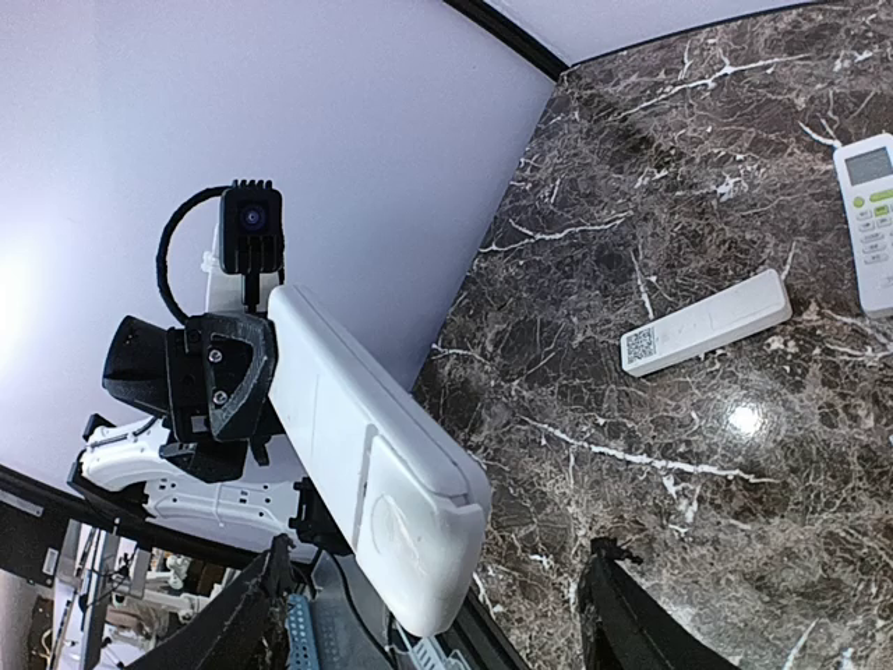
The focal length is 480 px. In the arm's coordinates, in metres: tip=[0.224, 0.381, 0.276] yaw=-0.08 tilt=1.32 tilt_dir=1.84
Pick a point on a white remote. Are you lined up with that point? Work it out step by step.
White remote: at (748, 307)
Going straight down, the gripper lands at: (447, 580)
Offset right in the image ≈ 0.047 m
Offset up in the image ≈ 0.183 m
Image right, in the arm's axes = (cos(yaw), sin(yaw)) = (cos(-0.08), sin(-0.08)) = (0.997, -0.080)
Image up, in the arm's axes = (-sin(yaw), cos(yaw)) = (0.080, 0.997)
Move = offset right * image right + offset up * image up = 0.047 * (0.997, -0.080) + 0.183 * (0.080, 0.997) = (0.061, 0.179) m
New position = tip + move = (0.224, 0.381) + (0.061, 0.179) = (0.285, 0.560) m
Distance to move = sqrt(0.061^2 + 0.179^2) = 0.189 m
Lined up (within 0.02 m)? 0.189 >= 0.02, so no
